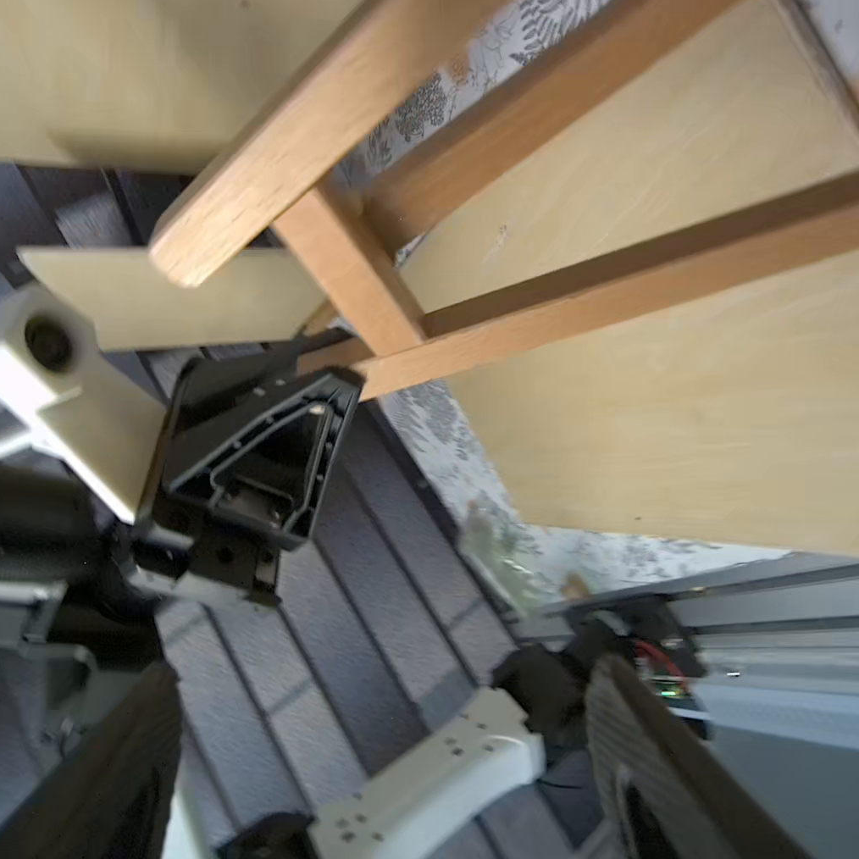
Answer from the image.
- Required end-effector translation to the plywood board at [96, 2]?
a) right: 16.8 centimetres / down: 11.8 centimetres / forward: 32.1 centimetres
b) right: 16.8 centimetres / up: 11.8 centimetres / forward: 32.1 centimetres
c) left: 16.8 centimetres / up: 11.8 centimetres / forward: 32.1 centimetres
d) left: 16.8 centimetres / down: 11.8 centimetres / forward: 32.1 centimetres
- c
